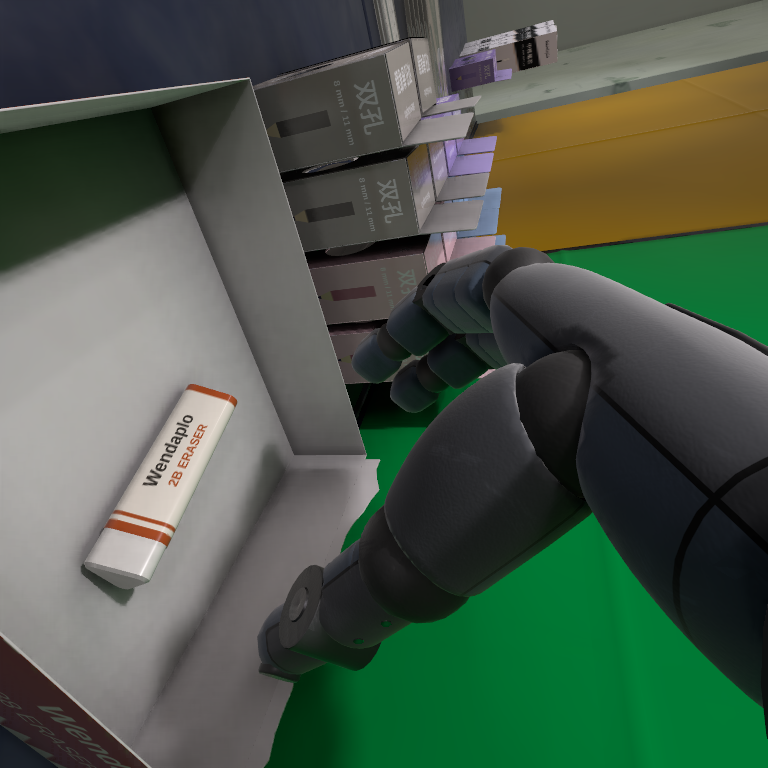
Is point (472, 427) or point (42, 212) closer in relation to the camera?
point (472, 427)

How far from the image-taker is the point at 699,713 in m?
0.168

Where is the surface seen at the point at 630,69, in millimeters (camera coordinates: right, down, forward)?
(711, -908, 1401)

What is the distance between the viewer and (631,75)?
4.299ft

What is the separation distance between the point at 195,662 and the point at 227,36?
0.866 feet

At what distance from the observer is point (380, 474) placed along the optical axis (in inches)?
11.73

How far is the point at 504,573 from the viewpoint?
3.17 inches

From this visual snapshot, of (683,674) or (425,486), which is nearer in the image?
(425,486)

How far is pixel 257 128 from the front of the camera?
0.170m

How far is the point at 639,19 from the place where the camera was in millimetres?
2292

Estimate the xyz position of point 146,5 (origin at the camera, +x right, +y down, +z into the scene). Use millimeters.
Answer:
(-86, -138, 176)

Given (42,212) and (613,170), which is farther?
(613,170)

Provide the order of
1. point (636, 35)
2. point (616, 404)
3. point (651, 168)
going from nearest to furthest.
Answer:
point (616, 404), point (651, 168), point (636, 35)

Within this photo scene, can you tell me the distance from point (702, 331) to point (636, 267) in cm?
42.7

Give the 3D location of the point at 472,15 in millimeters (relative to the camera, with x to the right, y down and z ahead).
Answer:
(441, -1838, 2421)

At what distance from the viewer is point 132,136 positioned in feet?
0.546

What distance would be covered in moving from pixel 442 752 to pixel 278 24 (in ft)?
1.168

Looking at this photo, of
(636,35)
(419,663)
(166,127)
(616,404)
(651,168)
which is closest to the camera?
(616,404)

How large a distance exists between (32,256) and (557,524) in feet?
0.478

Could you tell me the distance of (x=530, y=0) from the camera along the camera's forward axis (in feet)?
7.670

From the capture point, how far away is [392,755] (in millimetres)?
179

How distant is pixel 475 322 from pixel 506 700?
0.149 metres

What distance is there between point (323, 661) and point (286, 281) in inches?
5.65
